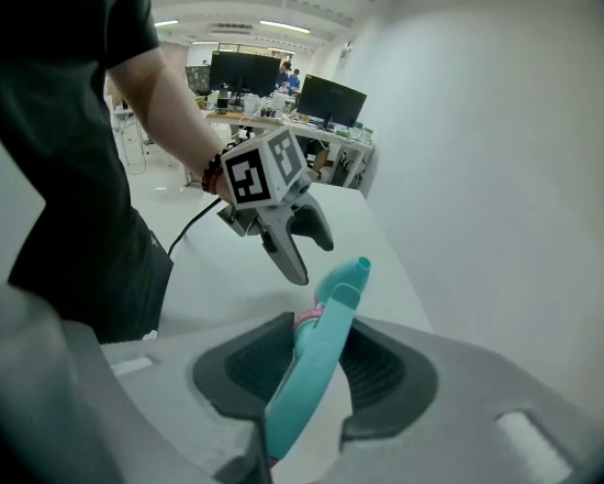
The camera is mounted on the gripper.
Operator: From where the camera stands, is the surface at (x=393, y=150) or the surface at (x=428, y=152) closer?
[A] the surface at (x=393, y=150)
[B] the surface at (x=428, y=152)
Robot: B
Operator: How far away from the viewer does the surface at (x=211, y=217) sit?
[A] 19.2 centimetres
[B] 41.8 centimetres
Robot: B
Operator: Give me the range from the camera to the surface at (x=209, y=285).
[A] 55.1 centimetres
[B] 97.6 centimetres
[C] 31.1 centimetres
[D] 17.6 centimetres
Robot: C
